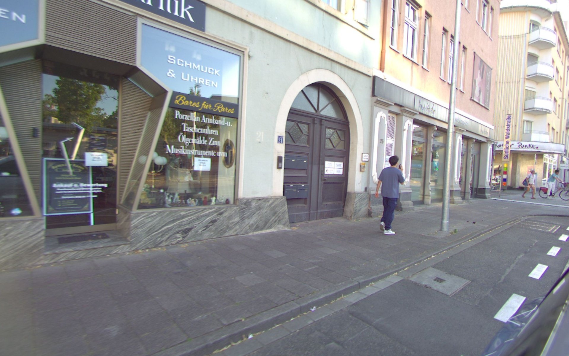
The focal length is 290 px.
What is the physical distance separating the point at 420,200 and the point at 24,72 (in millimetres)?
11654

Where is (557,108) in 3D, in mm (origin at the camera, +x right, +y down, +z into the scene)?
(31407, -7232, 33364)

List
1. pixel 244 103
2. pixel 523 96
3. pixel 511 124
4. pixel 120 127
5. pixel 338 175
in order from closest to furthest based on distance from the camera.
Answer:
pixel 120 127 → pixel 244 103 → pixel 338 175 → pixel 511 124 → pixel 523 96

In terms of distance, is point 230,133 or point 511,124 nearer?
point 230,133

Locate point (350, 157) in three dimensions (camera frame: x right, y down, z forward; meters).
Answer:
(1.89, -0.44, 8.02)

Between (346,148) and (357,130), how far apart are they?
0.56 metres

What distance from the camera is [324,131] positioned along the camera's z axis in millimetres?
8962

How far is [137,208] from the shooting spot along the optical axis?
4.60 m

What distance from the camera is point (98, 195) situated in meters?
4.72

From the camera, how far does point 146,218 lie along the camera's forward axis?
170 inches

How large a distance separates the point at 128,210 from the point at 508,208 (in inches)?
531

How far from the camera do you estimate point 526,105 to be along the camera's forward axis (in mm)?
28197

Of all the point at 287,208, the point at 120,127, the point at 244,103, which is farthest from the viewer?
the point at 287,208

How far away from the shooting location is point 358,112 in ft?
25.7

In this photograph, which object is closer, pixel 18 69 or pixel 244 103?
pixel 18 69

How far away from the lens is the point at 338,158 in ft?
25.6

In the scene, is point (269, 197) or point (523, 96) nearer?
point (269, 197)

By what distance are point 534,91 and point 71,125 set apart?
3787cm

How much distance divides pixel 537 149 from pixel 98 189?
114 feet

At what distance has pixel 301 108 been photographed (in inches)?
266

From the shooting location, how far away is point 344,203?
8030 mm

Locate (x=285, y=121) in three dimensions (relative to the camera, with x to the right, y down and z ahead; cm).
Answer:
(11, -113, 649)

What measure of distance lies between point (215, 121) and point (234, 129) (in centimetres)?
60
